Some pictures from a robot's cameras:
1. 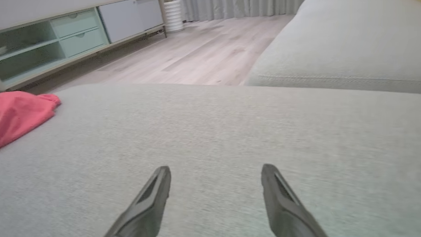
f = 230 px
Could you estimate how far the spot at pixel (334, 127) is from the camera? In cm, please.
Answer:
22.7 cm
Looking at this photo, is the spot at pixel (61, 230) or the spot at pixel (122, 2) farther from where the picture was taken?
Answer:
the spot at pixel (122, 2)
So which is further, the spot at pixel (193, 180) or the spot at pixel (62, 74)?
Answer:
the spot at pixel (62, 74)
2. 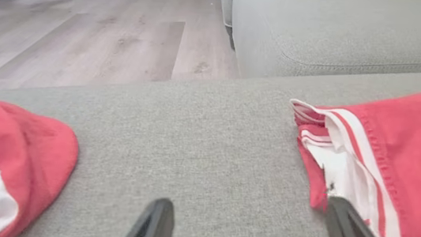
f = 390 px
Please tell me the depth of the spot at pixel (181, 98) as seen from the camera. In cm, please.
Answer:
38.0 cm
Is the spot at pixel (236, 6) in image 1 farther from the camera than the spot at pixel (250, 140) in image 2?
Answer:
yes
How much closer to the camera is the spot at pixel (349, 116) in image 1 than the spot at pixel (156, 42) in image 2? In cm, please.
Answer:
177.3 cm
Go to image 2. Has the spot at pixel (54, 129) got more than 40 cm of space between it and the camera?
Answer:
no
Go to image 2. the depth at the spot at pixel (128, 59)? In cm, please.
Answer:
176.5 cm
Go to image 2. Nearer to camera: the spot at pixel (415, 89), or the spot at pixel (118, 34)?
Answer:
the spot at pixel (415, 89)
